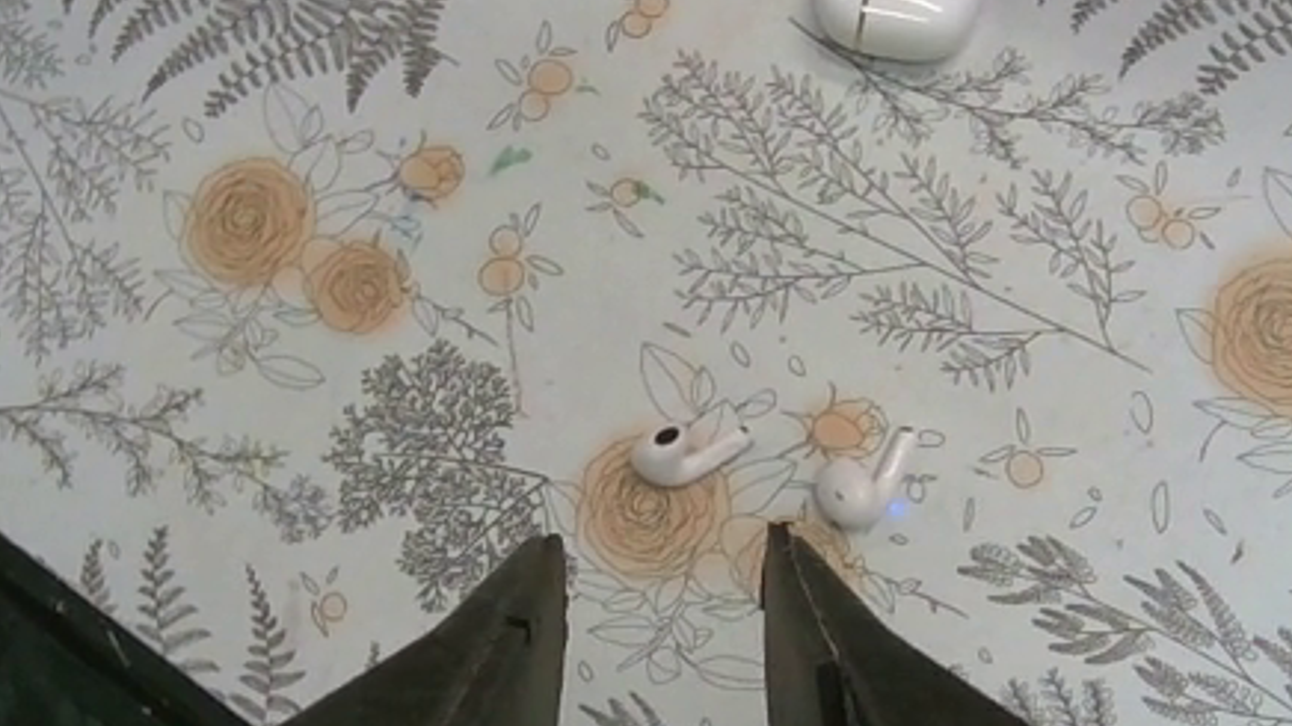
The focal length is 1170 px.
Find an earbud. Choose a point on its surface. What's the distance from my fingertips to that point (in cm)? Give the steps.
Where the fingertips would meet: pixel (662, 566), depth: about 14.9 cm
Earbud: pixel (854, 493), depth: about 29.5 cm
Forward = object depth - fingertip depth = 29.5 - 14.9 = 14.6 cm
Right of the fingertips: about 4.7 cm
Down from the fingertips: about 0.0 cm
Straight-line distance = sqrt(forward^2 + right^2 + down^2) = sqrt(14.6^2 + 4.7^2 + 0.0^2) = 15.3 cm
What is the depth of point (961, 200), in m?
0.32
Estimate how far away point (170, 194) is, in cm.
34.6
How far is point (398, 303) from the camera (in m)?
0.33
